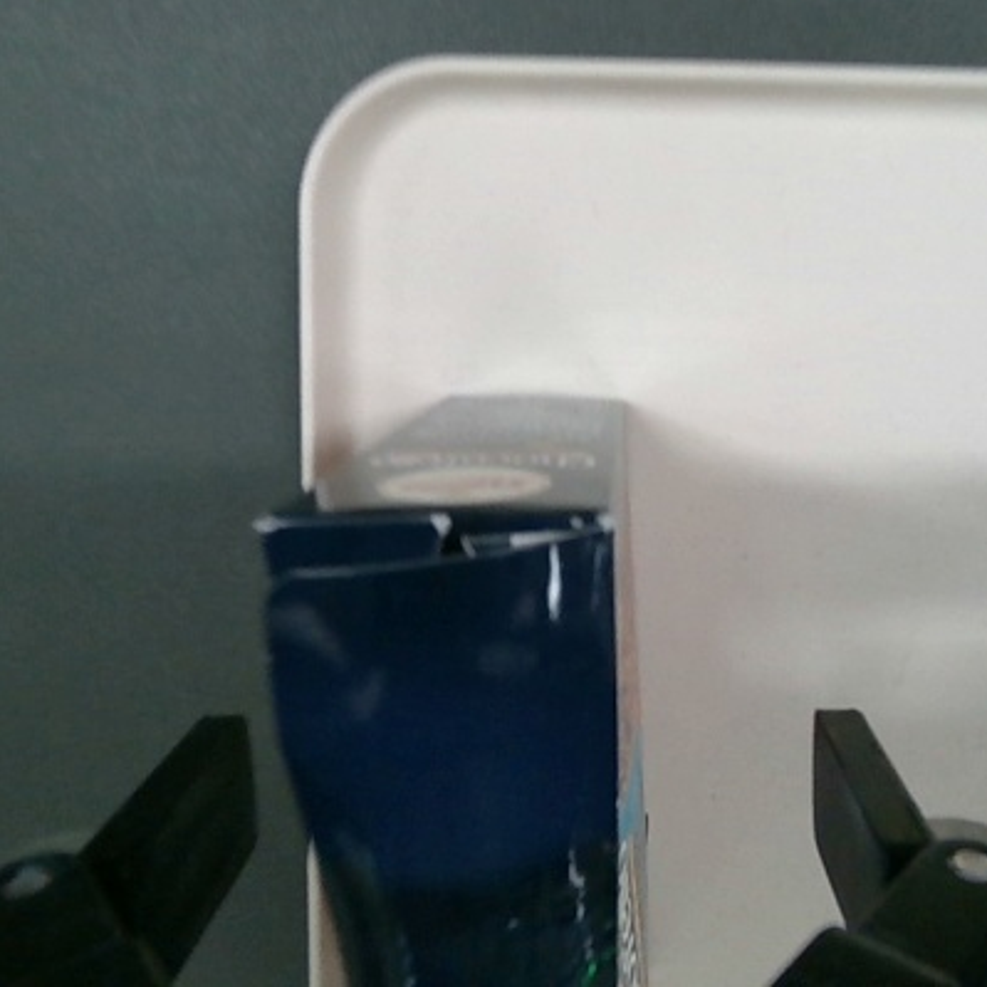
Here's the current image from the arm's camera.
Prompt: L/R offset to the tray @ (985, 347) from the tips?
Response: 3.7 inches to the right

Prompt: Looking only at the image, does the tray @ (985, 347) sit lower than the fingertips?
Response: No

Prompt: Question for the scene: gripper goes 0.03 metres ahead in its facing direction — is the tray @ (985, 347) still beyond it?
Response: Yes

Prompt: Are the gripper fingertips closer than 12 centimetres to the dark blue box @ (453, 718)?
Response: Yes

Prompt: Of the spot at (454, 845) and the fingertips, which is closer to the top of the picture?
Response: The fingertips

